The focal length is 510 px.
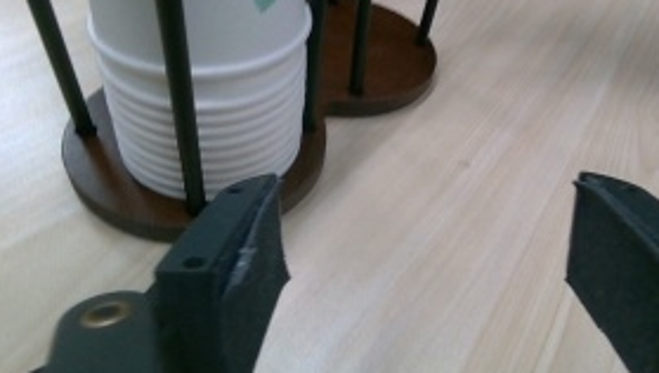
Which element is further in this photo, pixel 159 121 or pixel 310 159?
pixel 310 159

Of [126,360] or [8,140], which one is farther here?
[8,140]

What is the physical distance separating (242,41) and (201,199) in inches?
2.37

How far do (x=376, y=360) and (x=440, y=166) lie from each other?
102 mm

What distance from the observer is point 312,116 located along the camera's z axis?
22.8cm

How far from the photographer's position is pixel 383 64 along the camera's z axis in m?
0.27

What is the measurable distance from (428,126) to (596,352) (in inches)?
5.14

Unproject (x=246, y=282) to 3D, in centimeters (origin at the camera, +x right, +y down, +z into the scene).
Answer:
(-1.2, 1.4, 7.9)

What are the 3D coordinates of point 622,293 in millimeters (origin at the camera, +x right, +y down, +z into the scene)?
(48, 18, 80)

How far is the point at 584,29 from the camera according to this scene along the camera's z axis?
1.143ft

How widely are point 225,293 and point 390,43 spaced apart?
0.798 ft

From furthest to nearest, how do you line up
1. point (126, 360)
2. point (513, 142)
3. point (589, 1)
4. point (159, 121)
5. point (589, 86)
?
point (589, 1), point (589, 86), point (513, 142), point (159, 121), point (126, 360)

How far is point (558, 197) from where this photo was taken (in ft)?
0.76

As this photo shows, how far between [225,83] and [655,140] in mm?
236

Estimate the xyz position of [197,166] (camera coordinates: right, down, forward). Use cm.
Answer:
(-4.3, -0.7, 17.5)

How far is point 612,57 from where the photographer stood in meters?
0.32

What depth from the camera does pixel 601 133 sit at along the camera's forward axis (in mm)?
267

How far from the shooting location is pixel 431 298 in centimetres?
19.0

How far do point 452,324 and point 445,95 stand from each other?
14.0cm

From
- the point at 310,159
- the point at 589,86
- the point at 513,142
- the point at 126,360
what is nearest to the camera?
the point at 126,360

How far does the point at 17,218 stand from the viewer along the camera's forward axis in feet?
0.67

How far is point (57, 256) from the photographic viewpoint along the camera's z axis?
19.2 centimetres
